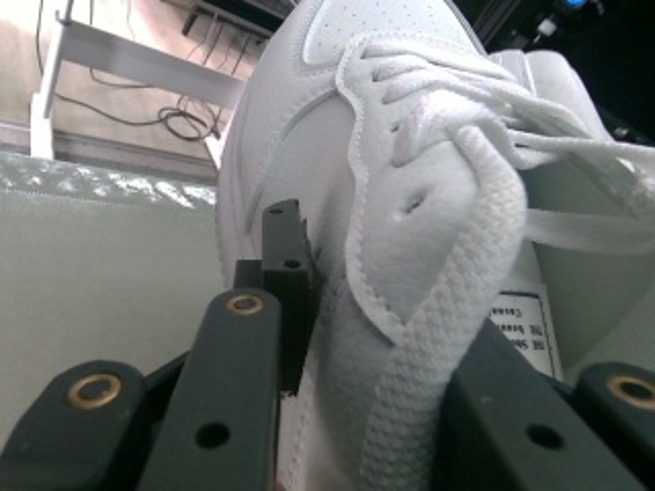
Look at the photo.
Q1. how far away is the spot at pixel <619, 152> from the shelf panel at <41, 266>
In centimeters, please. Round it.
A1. 23 cm

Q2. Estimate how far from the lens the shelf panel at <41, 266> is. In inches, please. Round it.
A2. It's 8 in away.

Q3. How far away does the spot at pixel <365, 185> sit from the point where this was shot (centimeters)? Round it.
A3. It's about 9 cm away.

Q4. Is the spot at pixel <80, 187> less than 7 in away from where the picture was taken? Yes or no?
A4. No.

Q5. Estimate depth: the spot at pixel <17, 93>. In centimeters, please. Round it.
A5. The depth is 154 cm.

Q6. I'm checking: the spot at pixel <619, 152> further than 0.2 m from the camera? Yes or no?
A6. No.

